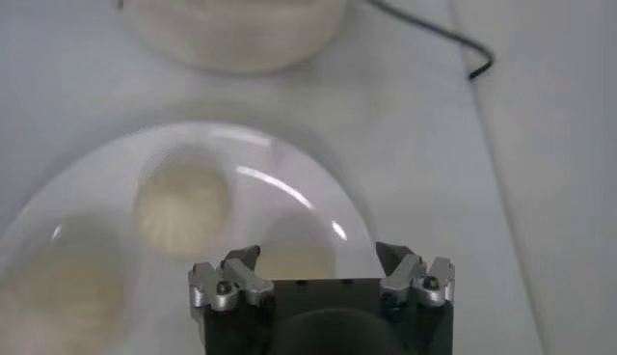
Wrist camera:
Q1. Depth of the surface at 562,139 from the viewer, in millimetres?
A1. 439 mm

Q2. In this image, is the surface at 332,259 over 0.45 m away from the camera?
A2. no

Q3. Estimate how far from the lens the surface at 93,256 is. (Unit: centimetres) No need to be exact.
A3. 27 cm

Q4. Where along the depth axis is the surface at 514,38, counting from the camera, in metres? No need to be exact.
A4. 0.49 m

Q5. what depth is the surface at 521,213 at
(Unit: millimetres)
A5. 383 mm

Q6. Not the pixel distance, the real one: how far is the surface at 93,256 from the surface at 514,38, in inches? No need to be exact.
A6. 24 in

